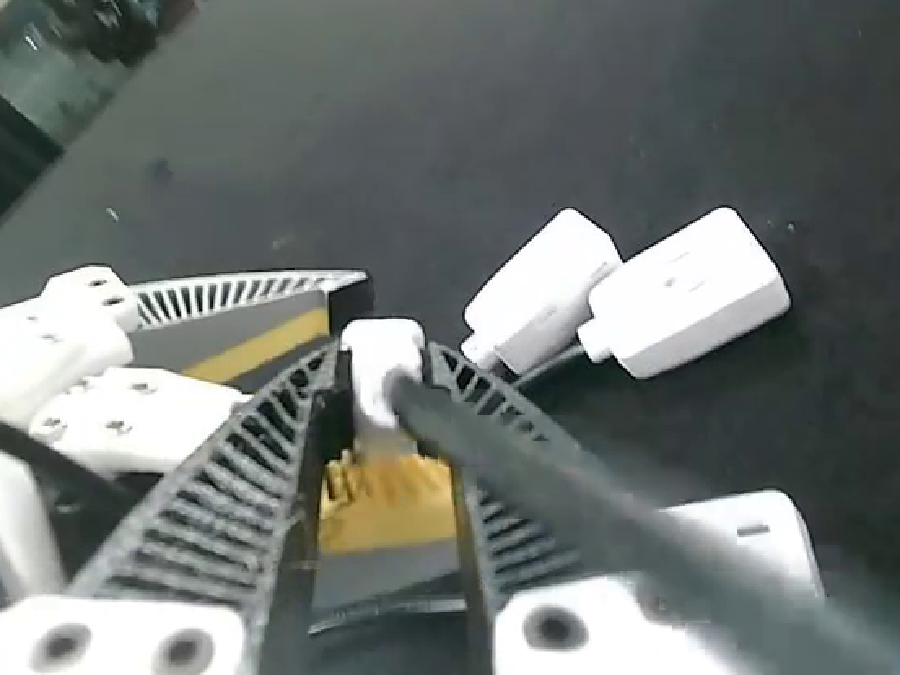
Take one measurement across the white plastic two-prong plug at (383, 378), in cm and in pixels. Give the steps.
Physical size: about 2.3 cm
Opposite edges: (383, 319), (383, 454)
Size in the image = 454 - 319 = 135 px
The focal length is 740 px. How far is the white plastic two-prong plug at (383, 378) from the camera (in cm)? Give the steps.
Depth = focal length * physical size / size in the image = 740 * 2.3 / 135 = 12.6 cm
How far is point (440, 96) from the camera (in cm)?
36.8
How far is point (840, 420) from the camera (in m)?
0.18
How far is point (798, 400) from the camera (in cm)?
19.3
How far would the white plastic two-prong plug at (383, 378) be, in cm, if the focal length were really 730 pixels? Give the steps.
Depth = focal length * physical size / size in the image = 730 * 2.3 / 135 = 12.4 cm
